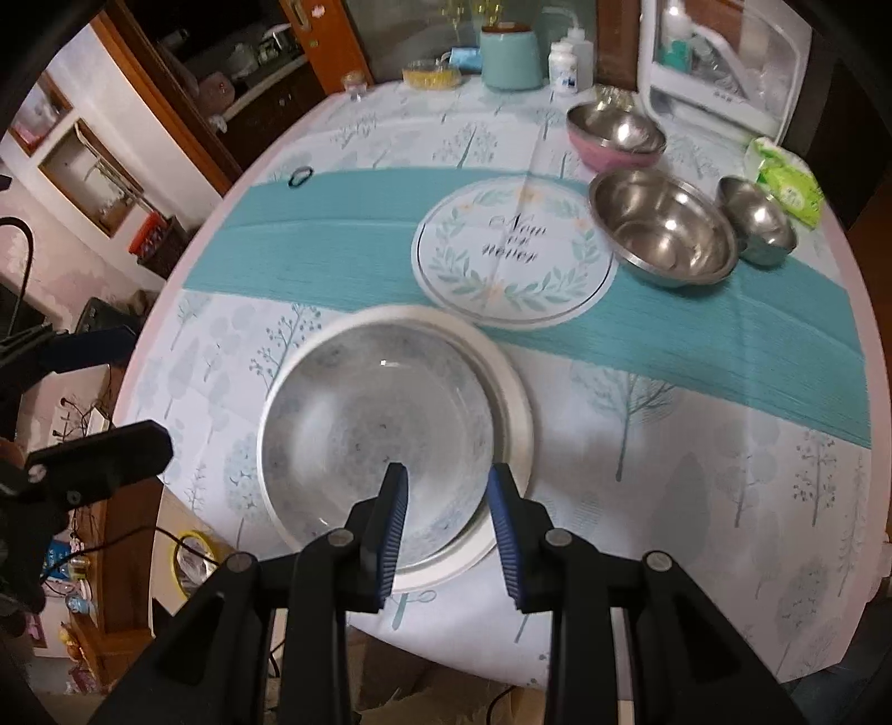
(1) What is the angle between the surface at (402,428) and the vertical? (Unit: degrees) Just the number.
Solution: 89
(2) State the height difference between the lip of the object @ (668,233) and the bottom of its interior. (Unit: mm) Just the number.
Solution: 48
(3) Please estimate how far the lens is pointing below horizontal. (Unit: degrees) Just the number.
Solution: 64
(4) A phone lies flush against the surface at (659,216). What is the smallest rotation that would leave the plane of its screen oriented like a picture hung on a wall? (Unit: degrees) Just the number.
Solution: 44
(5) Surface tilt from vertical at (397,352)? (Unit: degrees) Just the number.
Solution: 47
